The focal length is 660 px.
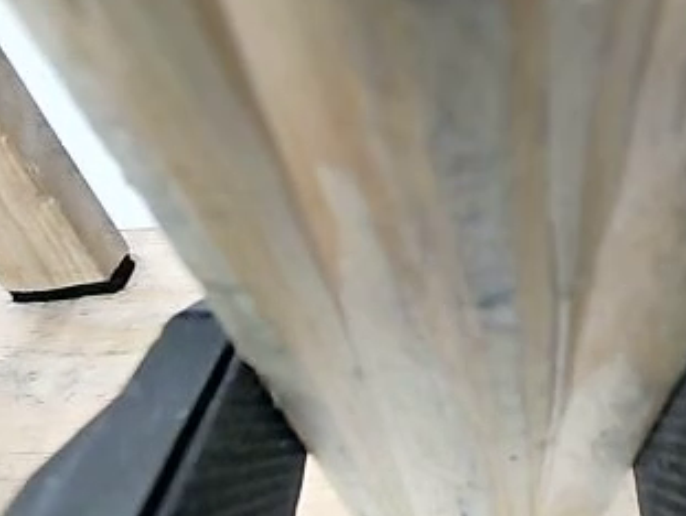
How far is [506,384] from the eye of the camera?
6.3cm

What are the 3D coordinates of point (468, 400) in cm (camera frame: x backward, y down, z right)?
(-6.5, 1.4, 1.2)

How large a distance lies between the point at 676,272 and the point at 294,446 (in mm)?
49

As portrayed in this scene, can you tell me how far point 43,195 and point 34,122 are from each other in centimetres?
2.0

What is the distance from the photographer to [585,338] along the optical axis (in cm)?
5.8

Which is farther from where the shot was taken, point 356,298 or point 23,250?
point 23,250

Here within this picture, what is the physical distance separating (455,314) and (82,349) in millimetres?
192

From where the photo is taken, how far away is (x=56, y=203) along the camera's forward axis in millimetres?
215

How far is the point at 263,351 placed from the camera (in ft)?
0.223

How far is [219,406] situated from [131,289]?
182 millimetres

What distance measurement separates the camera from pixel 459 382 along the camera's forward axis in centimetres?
6.3

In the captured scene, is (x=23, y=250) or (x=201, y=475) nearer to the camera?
(x=201, y=475)

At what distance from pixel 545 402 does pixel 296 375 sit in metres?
0.025

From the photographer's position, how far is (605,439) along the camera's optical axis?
0.070 m

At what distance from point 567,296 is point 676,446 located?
0.94 inches

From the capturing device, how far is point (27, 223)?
0.722 ft

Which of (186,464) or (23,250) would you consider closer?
(186,464)

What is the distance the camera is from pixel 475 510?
0.085 meters

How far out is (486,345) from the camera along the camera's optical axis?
0.058 m

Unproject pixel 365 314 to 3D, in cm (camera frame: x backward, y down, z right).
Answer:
(-5.9, 0.5, 0.2)

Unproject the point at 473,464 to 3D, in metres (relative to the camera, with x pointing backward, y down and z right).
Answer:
(-0.074, 0.023, 0.015)
